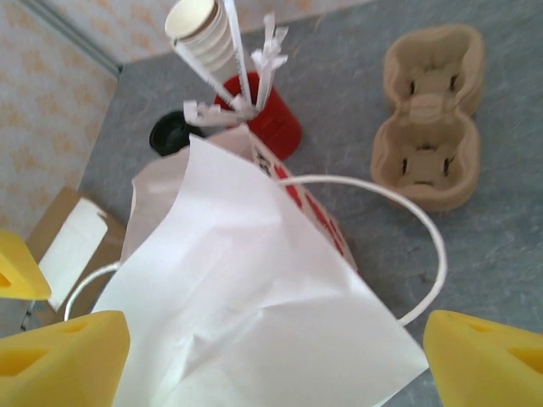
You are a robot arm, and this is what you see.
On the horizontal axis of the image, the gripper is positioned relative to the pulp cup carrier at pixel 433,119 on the left.
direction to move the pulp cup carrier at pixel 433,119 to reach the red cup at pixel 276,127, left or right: left
